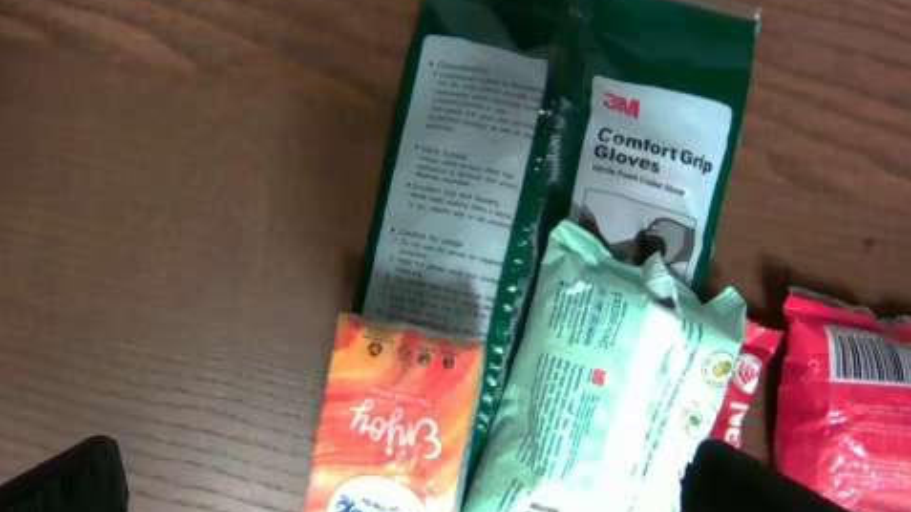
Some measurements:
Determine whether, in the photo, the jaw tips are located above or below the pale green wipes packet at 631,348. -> below
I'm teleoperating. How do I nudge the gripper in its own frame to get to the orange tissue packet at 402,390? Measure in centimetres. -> right by 0.1 centimetres, down by 5.7 centimetres, forward by 9.3 centimetres
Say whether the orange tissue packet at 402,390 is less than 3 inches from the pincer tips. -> no
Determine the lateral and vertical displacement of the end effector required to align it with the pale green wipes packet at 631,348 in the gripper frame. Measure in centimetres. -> right by 8.0 centimetres, down by 5.1 centimetres
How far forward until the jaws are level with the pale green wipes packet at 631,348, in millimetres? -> approx. 107 millimetres
